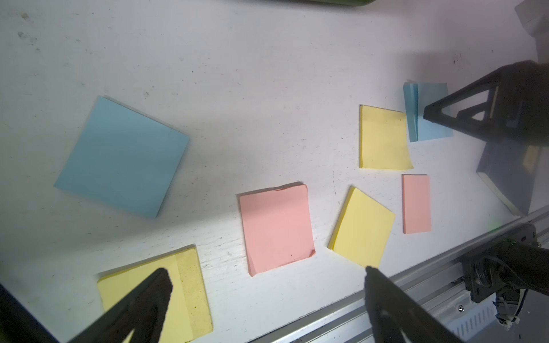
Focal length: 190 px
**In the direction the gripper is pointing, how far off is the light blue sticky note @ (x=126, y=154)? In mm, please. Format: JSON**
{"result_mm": 95}

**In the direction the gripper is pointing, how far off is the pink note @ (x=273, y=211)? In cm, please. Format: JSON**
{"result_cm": 10.2}

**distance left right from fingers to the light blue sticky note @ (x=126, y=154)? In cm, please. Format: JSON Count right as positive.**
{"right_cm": -12.8}

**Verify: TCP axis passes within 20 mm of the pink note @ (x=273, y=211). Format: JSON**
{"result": false}

